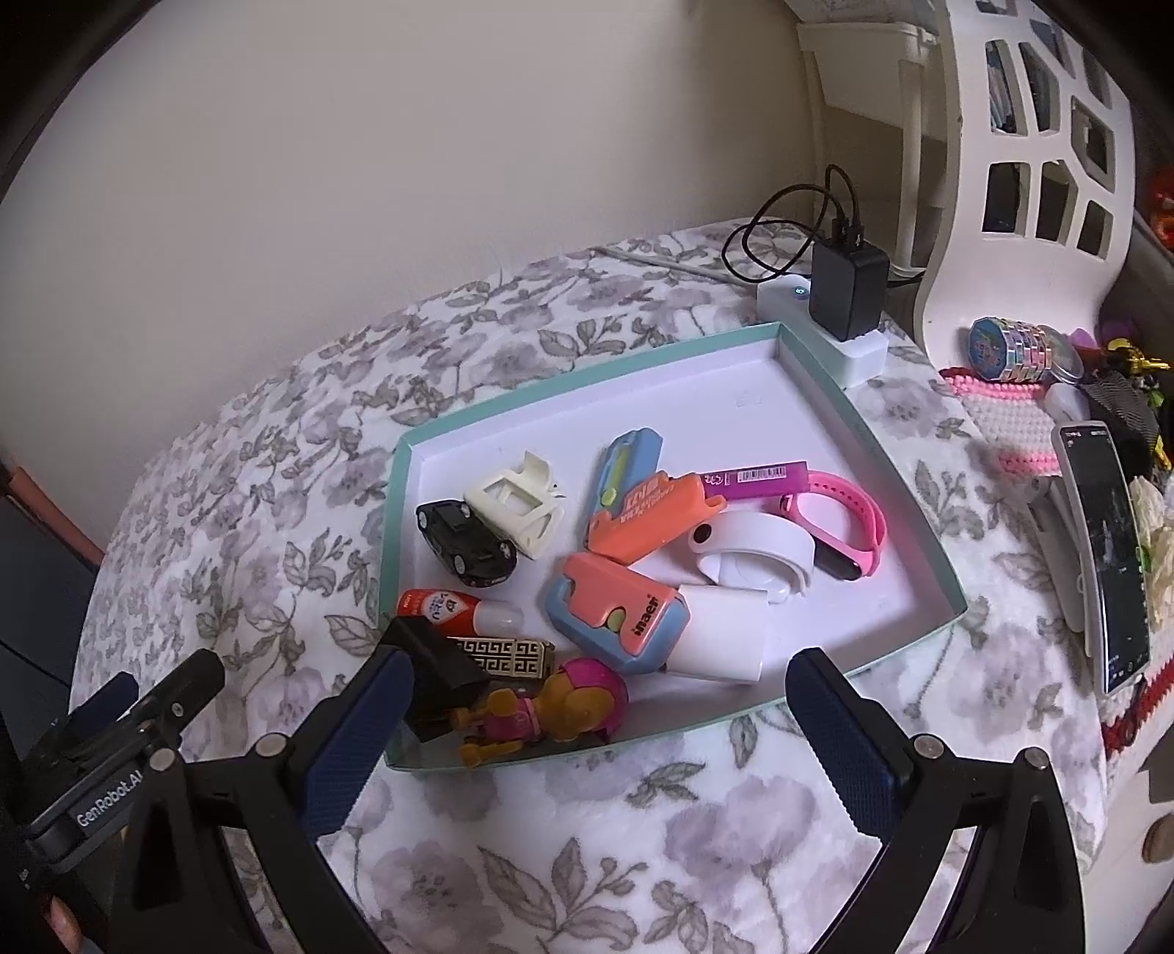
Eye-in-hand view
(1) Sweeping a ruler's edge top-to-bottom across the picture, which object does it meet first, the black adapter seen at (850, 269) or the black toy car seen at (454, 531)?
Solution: the black adapter
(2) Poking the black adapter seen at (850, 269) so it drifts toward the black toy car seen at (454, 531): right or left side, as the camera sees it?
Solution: right
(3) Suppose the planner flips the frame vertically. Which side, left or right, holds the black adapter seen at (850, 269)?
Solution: right
